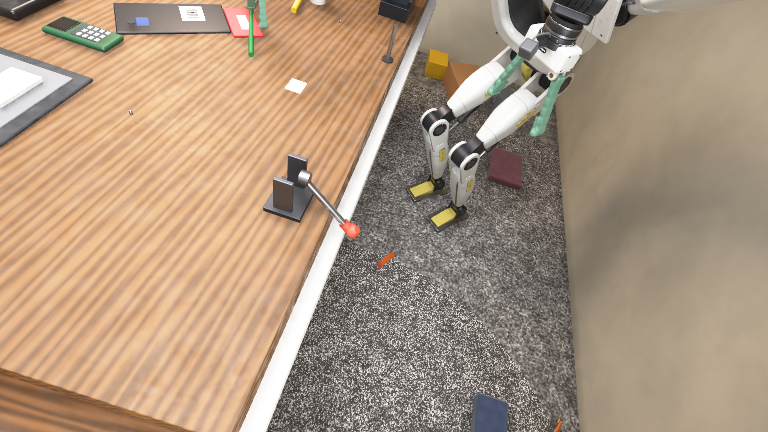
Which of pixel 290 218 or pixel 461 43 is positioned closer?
pixel 290 218

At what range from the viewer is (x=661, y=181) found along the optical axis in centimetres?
150.4

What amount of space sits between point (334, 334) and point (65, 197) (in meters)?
0.983

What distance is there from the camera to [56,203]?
0.807 metres

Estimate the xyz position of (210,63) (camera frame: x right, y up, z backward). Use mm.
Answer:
(-529, 465, -1192)

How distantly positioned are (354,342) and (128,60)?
119.1 centimetres

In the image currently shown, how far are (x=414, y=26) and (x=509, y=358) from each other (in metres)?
1.432

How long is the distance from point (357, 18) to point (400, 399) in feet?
4.840

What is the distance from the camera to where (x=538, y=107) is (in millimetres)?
1498

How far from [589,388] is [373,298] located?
2.991 ft

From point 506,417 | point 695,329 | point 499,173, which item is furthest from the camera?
point 499,173

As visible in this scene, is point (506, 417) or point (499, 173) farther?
point (499, 173)

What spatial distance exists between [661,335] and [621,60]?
157.8cm

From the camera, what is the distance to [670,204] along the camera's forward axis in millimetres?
1416

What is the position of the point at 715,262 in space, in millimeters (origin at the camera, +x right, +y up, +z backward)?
(981, -138, -1156)

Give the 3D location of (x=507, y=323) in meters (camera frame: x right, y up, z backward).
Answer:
(0.541, -0.471, -1.712)

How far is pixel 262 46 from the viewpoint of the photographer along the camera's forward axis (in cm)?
130.5

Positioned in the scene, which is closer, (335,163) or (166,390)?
(166,390)

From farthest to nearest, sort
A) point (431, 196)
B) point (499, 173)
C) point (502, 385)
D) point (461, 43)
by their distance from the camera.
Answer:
1. point (461, 43)
2. point (499, 173)
3. point (431, 196)
4. point (502, 385)

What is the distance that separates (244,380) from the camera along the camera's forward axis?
68.0 centimetres

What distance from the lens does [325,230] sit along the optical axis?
3.143 ft

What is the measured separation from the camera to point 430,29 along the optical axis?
2856 millimetres

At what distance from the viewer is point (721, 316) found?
1.081 meters
